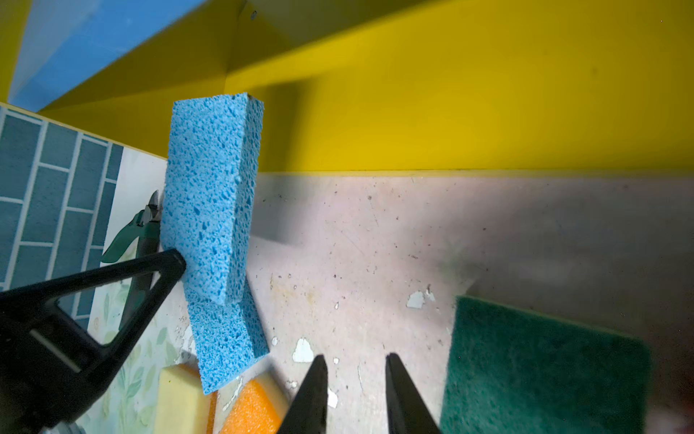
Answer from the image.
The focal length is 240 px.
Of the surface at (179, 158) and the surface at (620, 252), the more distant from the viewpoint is the surface at (179, 158).
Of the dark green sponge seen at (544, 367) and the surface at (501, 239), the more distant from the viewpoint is the surface at (501, 239).
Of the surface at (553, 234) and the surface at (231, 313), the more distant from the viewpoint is the surface at (231, 313).
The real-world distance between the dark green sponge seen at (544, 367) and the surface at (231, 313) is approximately 220 mm.
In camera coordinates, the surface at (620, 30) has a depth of 113 mm.
